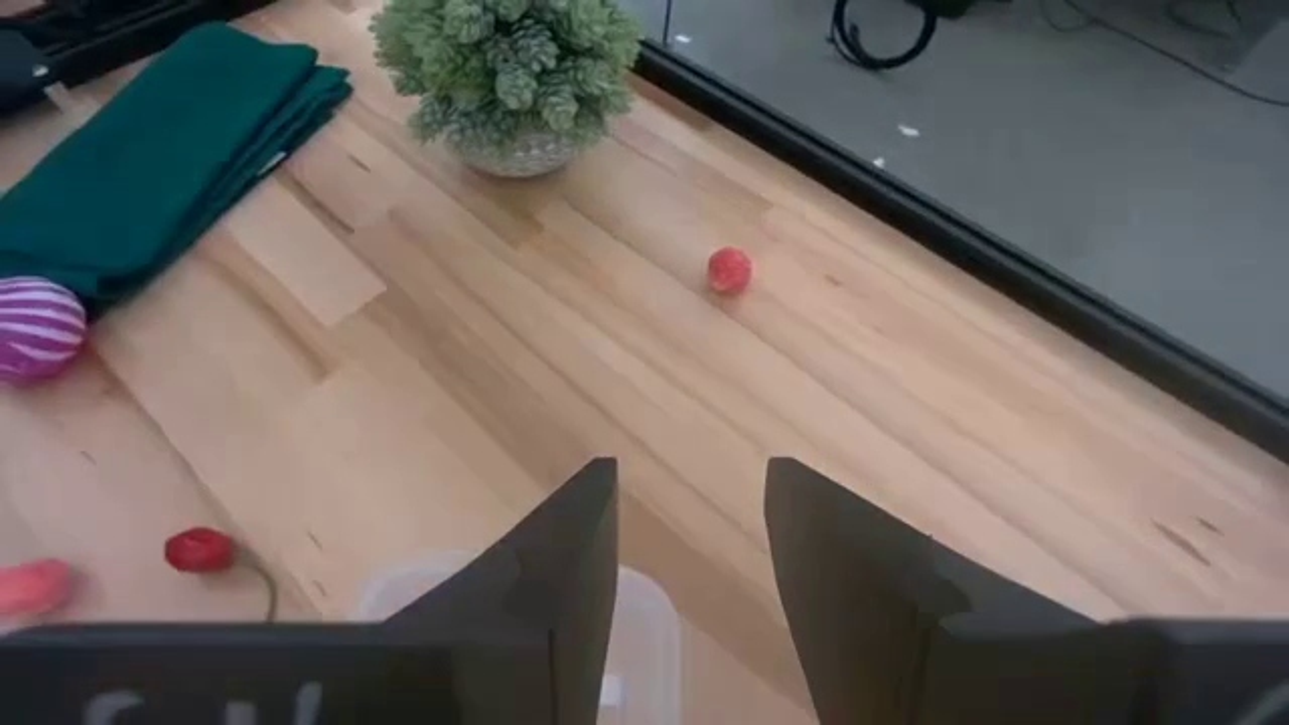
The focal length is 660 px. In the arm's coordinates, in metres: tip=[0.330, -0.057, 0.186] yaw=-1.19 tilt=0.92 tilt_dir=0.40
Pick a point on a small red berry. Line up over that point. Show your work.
Small red berry: pixel (198, 546)
Where the gripper would land: (677, 642)
Offset right in the picture ~ -0.204 m
Offset up in the picture ~ 0.041 m
Picture right, in the arm's axes = (cos(yaw), sin(yaw)) = (cos(-1.19), sin(-1.19)) = (0.372, -0.928)
Picture up, in the arm's axes = (-sin(yaw), cos(yaw)) = (0.928, 0.372)
Move = offset right * picture right + offset up * picture up = -0.204 * (0.372, -0.928) + 0.041 * (0.928, 0.372) = (-0.038, 0.205) m
Target = tip + move = (0.330, -0.057) + (-0.038, 0.205) = (0.292, 0.148) m
Length of the move = sqrt((-0.038)**2 + 0.205**2) = 0.208 m
Lined up before moving (within 0.02 m)? 0.208 >= 0.02, so no
